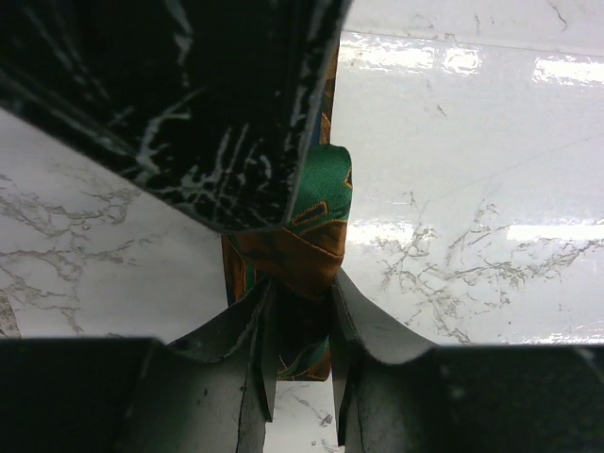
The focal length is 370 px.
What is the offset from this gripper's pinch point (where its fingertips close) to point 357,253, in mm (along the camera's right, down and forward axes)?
(23, -8, 12)

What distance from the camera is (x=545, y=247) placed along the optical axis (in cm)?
17.6

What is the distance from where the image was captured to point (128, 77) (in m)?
0.04

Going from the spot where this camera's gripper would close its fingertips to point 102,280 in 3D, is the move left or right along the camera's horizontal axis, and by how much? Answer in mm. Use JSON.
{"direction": "left", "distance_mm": 81}

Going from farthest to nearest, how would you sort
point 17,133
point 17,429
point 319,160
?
point 17,133 → point 319,160 → point 17,429

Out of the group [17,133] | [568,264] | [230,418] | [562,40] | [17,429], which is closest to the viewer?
[17,429]

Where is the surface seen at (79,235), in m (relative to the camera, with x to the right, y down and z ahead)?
(-0.088, 0.003, 0.142)

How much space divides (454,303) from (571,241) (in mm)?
65

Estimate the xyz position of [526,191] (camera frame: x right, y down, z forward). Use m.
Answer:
(0.099, -0.017, 0.167)

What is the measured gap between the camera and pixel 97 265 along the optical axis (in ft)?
0.48

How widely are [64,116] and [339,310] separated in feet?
0.26

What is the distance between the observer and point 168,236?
0.15 m

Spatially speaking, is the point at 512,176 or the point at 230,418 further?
the point at 512,176

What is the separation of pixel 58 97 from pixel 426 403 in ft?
0.17

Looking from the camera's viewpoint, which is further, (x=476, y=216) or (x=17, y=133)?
(x=476, y=216)

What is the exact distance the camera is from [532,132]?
161 millimetres

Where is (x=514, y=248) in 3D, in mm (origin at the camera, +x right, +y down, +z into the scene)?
(98, 10, 173)

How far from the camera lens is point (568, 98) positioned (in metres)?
0.16

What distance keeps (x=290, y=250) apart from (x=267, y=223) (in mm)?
47

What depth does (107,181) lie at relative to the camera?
139mm

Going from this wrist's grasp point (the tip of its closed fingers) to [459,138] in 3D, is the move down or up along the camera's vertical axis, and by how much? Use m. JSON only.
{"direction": "up", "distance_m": 0.057}

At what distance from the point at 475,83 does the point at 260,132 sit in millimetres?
137

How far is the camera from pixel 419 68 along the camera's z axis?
14.6 cm

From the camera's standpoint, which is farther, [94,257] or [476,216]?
[476,216]

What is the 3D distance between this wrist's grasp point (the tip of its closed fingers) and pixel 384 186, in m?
0.05

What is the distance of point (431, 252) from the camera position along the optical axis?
0.549 ft

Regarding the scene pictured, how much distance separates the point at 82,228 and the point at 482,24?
0.580 feet
